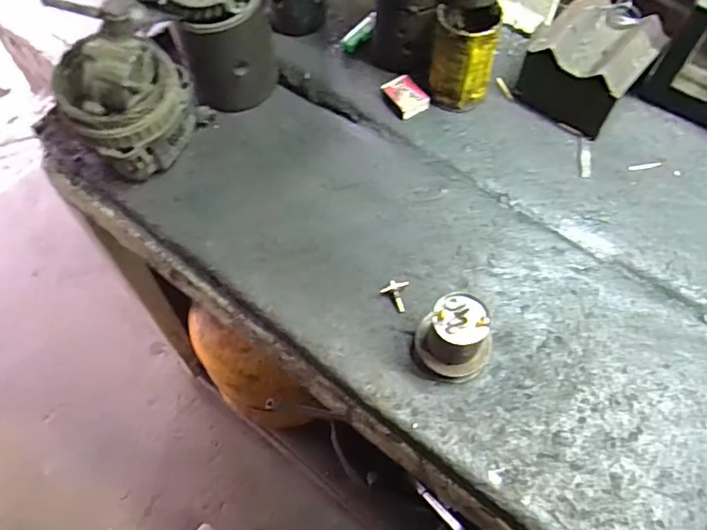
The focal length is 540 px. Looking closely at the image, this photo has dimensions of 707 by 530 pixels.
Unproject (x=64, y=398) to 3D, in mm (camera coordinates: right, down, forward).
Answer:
(-749, 347, 1375)

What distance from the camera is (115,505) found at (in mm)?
1268

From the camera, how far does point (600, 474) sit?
0.485 meters

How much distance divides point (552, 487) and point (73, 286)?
1456mm

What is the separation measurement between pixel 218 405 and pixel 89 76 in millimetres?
996

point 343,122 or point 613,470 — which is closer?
point 613,470

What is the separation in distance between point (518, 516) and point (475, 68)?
48.5 cm

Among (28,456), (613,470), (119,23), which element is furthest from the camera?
(28,456)

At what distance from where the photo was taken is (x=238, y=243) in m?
0.623

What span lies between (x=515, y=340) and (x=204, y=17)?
1.577 feet

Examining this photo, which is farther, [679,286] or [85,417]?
[85,417]

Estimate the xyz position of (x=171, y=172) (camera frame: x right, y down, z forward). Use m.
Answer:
(-0.227, -0.115, 0.676)

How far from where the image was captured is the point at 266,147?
69.8 cm

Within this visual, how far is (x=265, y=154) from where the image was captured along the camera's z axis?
69.4 centimetres

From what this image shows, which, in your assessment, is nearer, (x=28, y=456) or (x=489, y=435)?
(x=489, y=435)

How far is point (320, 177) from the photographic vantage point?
0.673 metres

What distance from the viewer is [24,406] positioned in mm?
1375

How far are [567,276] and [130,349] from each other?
119.3 centimetres

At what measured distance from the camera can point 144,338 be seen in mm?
1440

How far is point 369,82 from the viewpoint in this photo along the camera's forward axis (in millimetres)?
719

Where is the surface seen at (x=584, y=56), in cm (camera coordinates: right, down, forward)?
(26.6, -23.9, 63.7)

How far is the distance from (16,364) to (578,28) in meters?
1.511

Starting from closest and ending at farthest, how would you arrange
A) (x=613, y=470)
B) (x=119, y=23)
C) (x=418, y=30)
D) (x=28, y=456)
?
1. (x=613, y=470)
2. (x=119, y=23)
3. (x=418, y=30)
4. (x=28, y=456)
